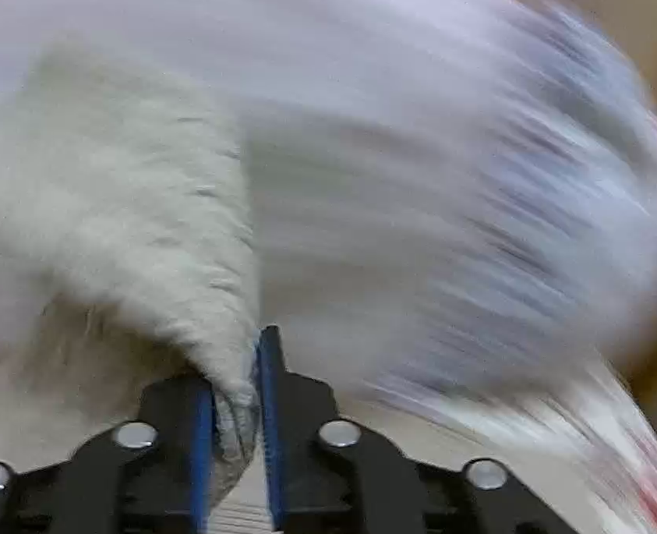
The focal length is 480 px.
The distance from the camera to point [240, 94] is 8in.
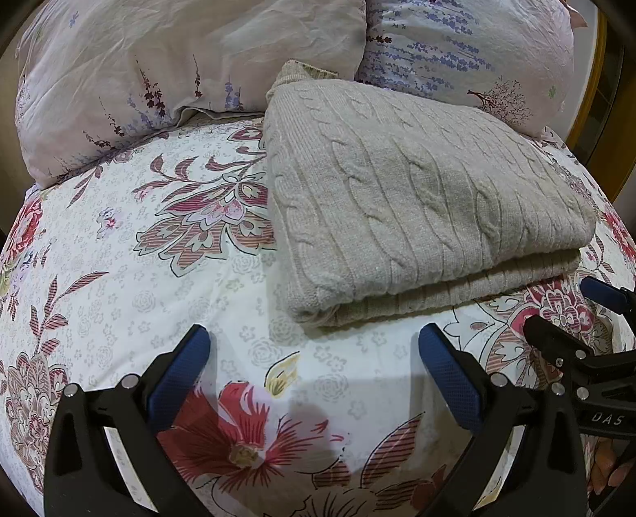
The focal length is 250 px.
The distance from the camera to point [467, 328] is 4in.
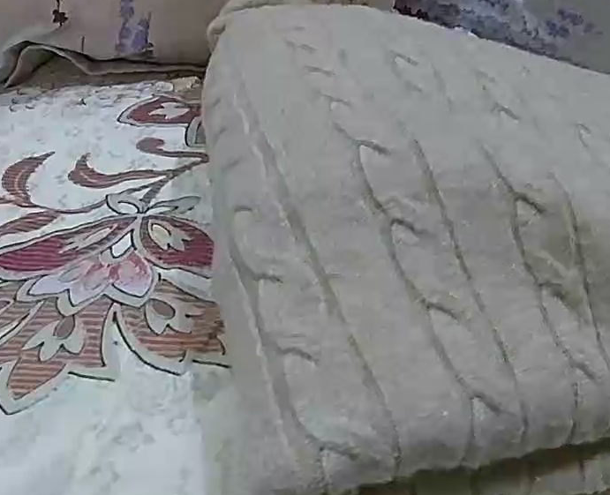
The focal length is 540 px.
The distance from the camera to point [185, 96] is 9in.
